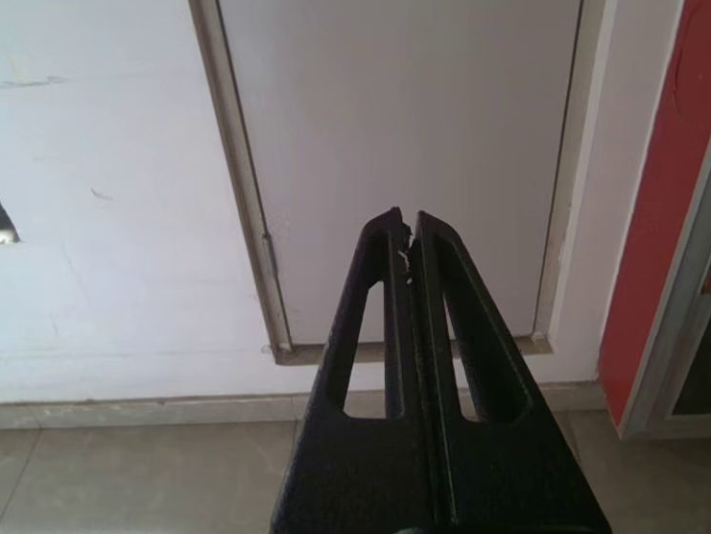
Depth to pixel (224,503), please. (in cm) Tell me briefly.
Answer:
Measured from the camera, pixel (224,503) is 124.6 cm away.
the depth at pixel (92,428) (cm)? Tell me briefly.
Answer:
Looking through the camera, pixel (92,428) is about 140.5 cm away.
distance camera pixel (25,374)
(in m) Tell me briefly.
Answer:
In this image, the depth of pixel (25,374) is roughly 1.339 m.
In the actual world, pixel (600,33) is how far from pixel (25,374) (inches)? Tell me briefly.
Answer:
In the real scene, pixel (600,33) and pixel (25,374) are separated by 50.6 in, point to point.
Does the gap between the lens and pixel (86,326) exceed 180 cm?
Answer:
No
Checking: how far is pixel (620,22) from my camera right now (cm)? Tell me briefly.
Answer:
In this image, the depth of pixel (620,22) is roughly 83.2 cm.
